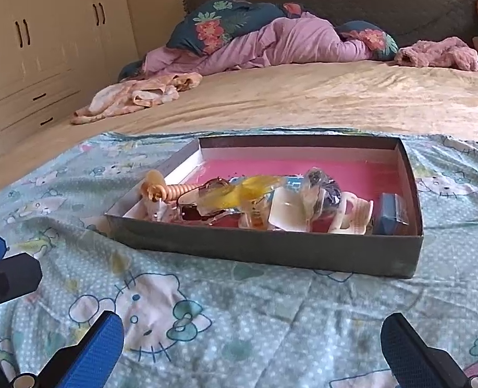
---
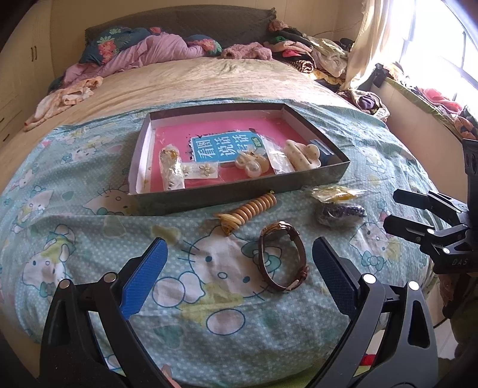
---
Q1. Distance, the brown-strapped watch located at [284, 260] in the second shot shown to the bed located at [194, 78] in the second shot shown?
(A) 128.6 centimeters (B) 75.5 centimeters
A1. B

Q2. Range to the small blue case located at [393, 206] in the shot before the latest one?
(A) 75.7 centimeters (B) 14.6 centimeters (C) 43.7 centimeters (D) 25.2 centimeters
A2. D

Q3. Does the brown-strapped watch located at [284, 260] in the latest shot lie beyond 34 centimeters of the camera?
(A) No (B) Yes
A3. A

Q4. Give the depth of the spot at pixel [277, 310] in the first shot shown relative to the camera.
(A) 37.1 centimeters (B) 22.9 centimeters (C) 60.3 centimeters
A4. B

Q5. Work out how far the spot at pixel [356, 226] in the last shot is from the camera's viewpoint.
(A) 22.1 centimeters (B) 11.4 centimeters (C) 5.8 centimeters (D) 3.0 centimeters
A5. A

